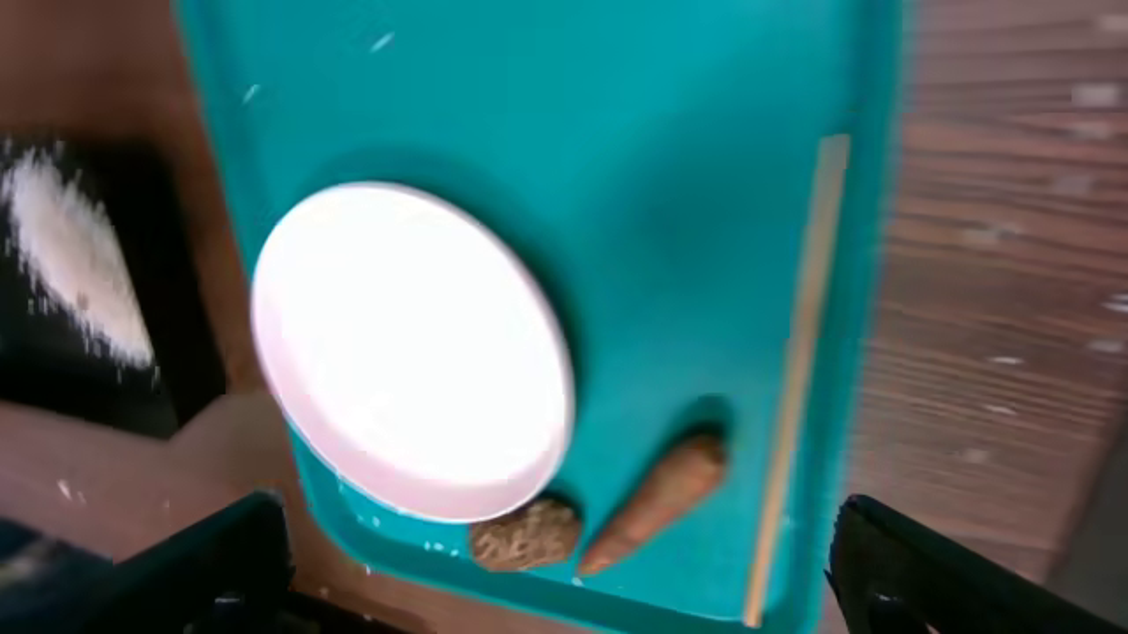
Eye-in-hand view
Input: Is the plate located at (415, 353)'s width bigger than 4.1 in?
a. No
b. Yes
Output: b
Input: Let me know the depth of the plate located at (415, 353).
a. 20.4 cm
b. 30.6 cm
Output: b
